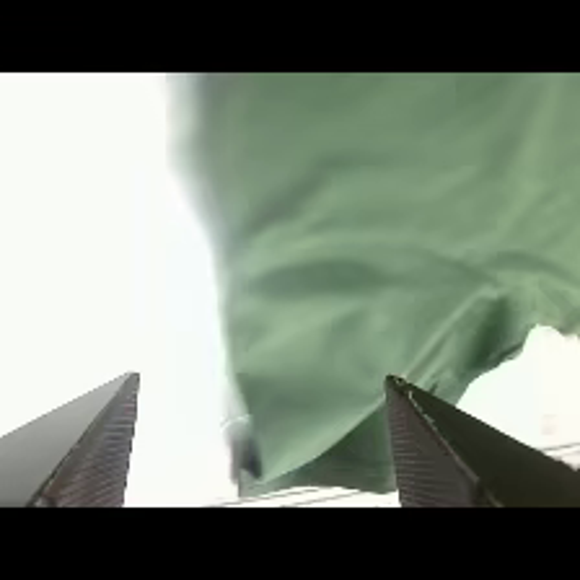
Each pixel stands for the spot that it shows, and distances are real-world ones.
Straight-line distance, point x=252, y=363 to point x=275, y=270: 2.2 inches.
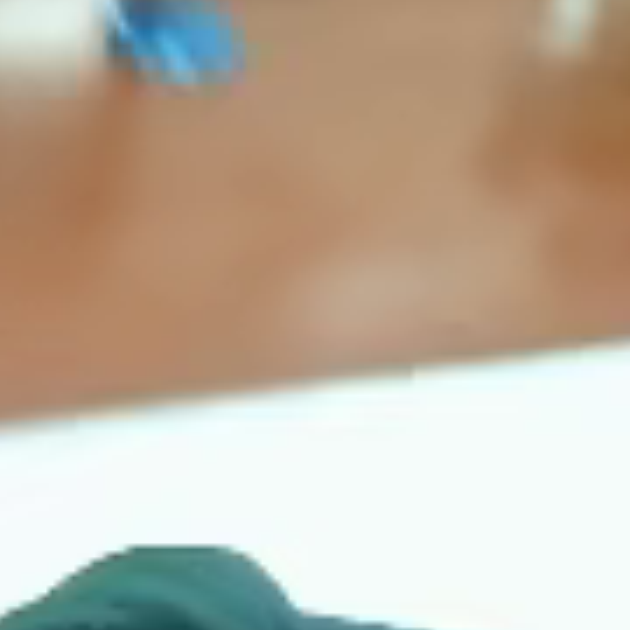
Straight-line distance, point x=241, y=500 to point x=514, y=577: 5.8 inches.
